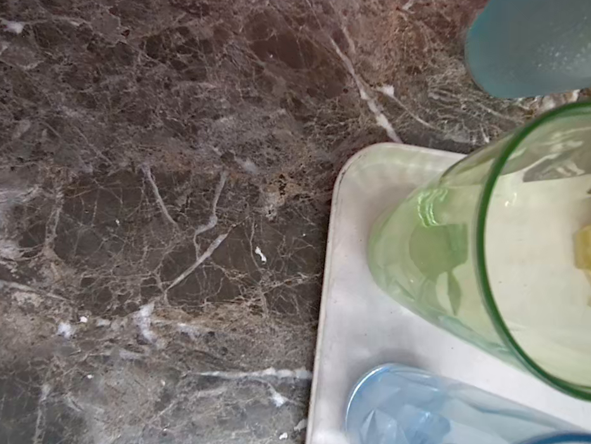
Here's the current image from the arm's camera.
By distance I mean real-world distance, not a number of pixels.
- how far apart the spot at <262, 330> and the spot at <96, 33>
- That's roughly 19.0 centimeters.
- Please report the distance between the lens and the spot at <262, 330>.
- 25.2 centimeters from the camera.
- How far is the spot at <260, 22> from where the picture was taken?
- About 26.6 centimeters.
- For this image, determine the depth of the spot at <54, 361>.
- Approximately 23.6 centimeters.
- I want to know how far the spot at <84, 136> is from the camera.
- It's roughly 24.7 centimeters from the lens.
